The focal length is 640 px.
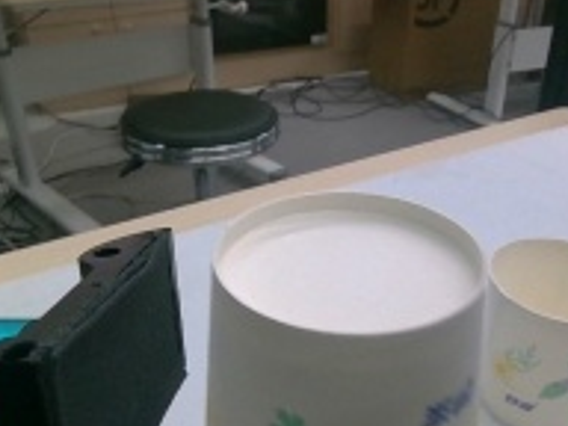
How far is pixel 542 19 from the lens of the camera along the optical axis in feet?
7.28

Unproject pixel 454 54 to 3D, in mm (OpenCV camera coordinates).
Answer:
(694, -641, 2582)

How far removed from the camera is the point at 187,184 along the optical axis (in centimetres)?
195.5

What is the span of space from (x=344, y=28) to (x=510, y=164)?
237.0 centimetres

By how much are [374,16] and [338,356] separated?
272.1 centimetres

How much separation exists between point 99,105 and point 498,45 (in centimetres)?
145.4

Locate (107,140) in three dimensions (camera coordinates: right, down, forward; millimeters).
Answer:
(-580, -239, 2257)

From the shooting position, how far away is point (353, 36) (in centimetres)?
287.6

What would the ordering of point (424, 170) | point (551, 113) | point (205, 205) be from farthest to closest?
point (551, 113), point (424, 170), point (205, 205)

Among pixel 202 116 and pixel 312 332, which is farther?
pixel 202 116

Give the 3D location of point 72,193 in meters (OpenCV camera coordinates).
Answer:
(-0.587, -0.050, 1.897)

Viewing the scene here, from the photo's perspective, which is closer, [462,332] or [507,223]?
[462,332]

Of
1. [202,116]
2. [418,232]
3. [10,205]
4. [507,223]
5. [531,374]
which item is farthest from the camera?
[10,205]

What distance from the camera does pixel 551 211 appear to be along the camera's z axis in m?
0.51

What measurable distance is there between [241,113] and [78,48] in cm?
72.6

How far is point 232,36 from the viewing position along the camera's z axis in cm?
267.1

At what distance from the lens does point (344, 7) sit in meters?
2.81

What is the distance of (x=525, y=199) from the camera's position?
0.54 m

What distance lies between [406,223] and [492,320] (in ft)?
0.59

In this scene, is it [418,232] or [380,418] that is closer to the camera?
[380,418]

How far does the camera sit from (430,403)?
0.11 metres

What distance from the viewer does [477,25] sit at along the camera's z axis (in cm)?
256.3

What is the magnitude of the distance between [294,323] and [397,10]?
257.5 centimetres
